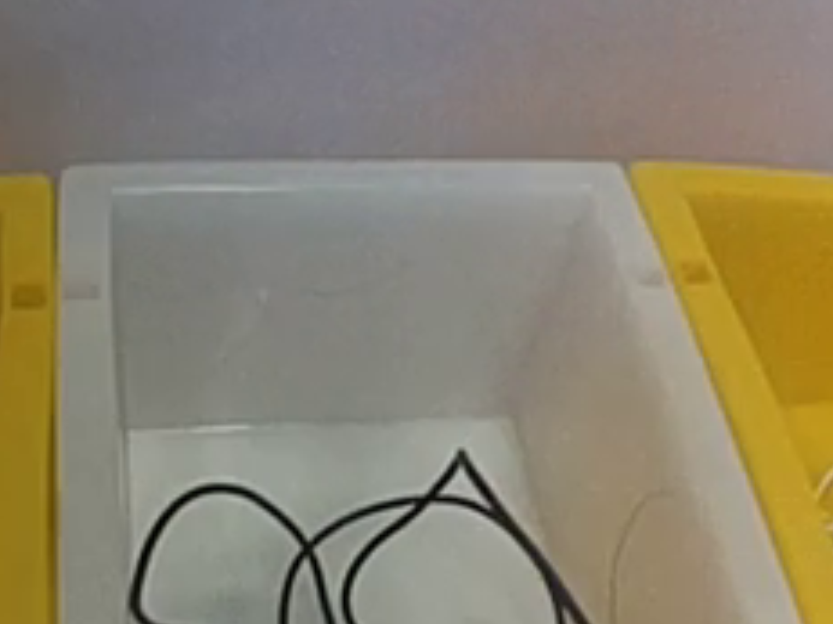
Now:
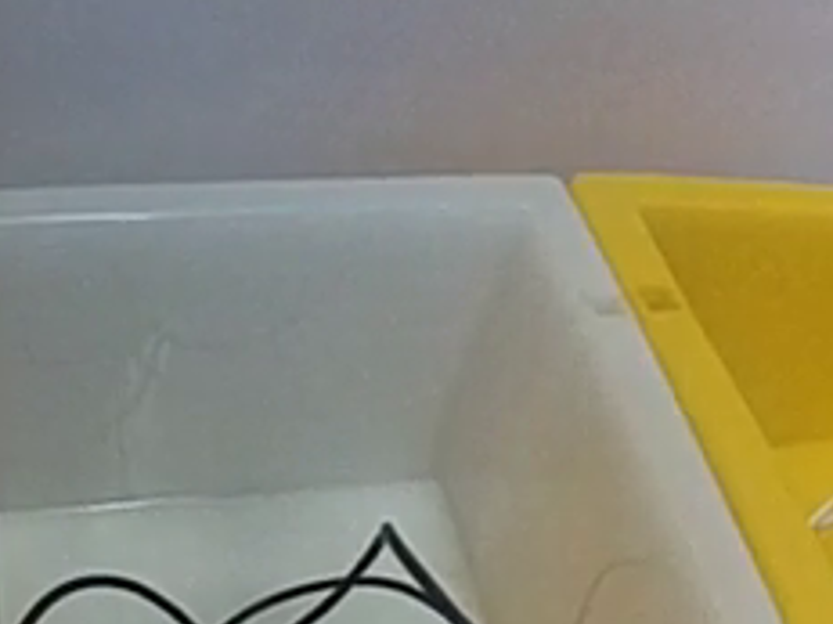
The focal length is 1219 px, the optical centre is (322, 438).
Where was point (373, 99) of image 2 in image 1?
[465, 86]
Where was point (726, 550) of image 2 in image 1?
[731, 484]
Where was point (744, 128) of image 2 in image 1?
[797, 116]
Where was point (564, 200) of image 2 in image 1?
[621, 184]
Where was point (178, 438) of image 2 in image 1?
[289, 372]
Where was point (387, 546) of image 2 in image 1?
[461, 470]
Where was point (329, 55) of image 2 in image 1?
[428, 49]
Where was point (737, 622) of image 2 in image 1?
[735, 542]
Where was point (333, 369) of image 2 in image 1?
[422, 319]
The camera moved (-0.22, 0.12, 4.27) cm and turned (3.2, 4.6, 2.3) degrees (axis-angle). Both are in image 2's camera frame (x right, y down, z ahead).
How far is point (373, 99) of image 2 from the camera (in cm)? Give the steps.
Same point in image 1: (465, 86)
Lens distortion: too large to triangulate
Depth by eye ~ 24.7 cm
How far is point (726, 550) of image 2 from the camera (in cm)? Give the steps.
Same point in image 1: (731, 484)
Lens distortion: too large to triangulate
Depth by eye ~ 16.9 cm
